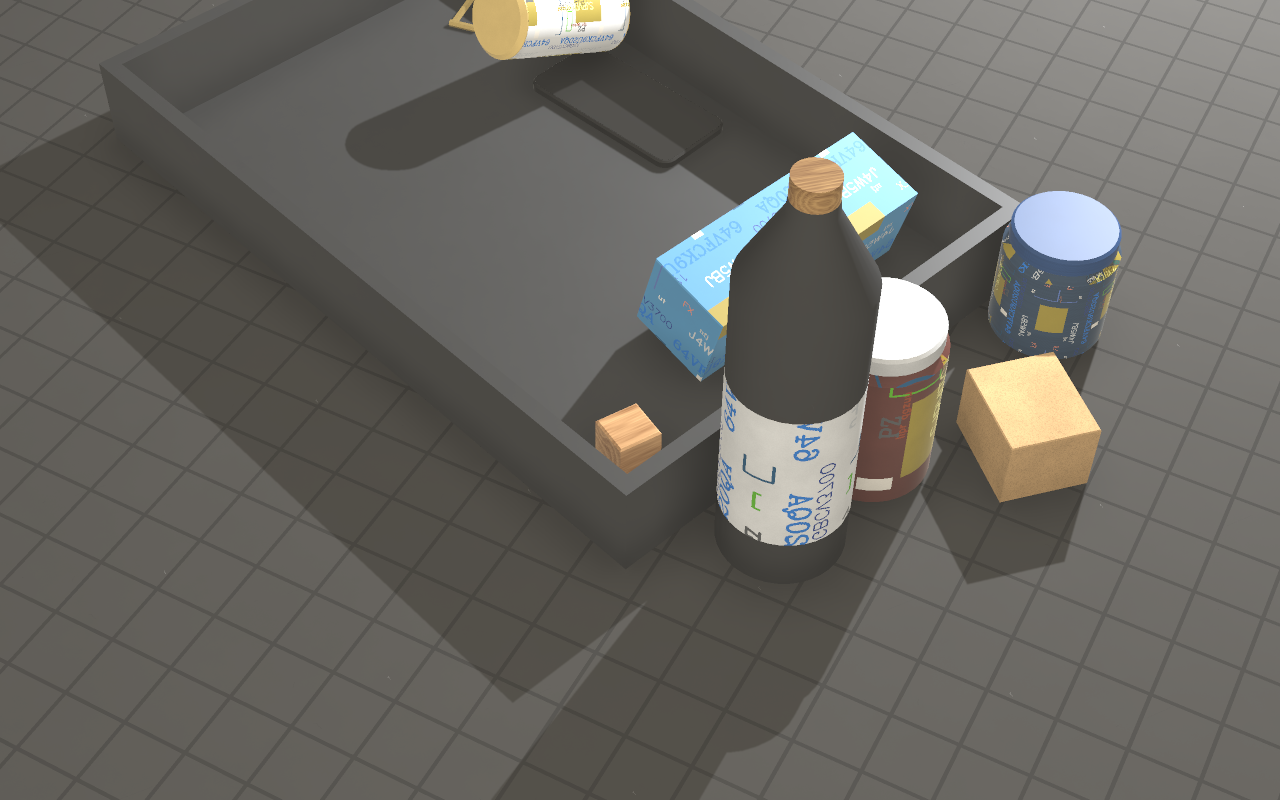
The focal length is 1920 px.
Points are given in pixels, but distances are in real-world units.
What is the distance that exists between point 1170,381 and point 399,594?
1.876ft

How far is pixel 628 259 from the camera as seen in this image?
1456 mm

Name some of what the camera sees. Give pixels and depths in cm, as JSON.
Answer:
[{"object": "bottle", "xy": [795, 383], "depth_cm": 111.3}, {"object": "jar", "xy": [1055, 274], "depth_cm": 133.0}]

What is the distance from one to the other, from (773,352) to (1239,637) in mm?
377

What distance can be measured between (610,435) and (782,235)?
26.7 centimetres

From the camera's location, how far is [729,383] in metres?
1.155

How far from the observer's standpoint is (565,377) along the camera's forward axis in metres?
1.372

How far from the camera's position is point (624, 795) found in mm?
1143

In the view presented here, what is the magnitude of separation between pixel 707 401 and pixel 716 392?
0.036 feet

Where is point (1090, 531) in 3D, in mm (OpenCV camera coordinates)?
(302, 88, 1285)

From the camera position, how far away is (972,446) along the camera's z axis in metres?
1.329

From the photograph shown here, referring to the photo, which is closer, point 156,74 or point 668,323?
point 668,323

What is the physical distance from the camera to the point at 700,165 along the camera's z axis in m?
1.532

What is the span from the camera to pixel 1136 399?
4.486 feet

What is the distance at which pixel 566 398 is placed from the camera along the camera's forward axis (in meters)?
1.358

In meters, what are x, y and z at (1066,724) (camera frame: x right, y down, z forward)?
(0.262, 0.200, 1.181)

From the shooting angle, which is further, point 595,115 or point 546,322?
point 595,115

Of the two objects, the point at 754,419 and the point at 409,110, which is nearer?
the point at 754,419
